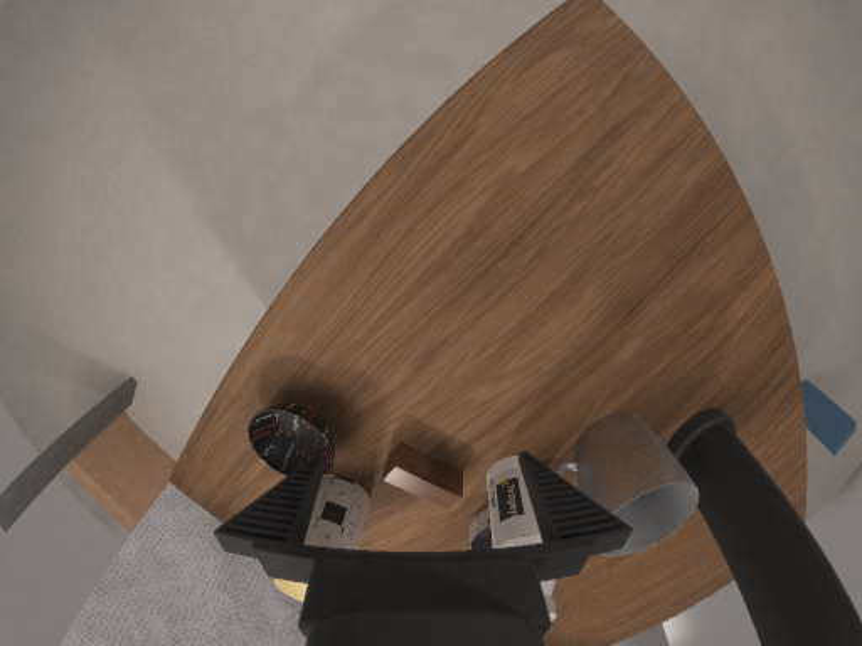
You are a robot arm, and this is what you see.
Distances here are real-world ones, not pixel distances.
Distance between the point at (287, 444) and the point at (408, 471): 123 mm
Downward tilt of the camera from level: 68 deg
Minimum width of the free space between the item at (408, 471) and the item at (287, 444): 43 mm
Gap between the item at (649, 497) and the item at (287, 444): 175 mm
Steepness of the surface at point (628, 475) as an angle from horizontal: 87 deg
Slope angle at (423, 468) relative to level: 89 deg
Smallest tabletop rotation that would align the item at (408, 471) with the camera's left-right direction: 33 deg
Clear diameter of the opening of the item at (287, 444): 78 mm
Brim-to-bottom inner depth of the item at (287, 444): 29 mm
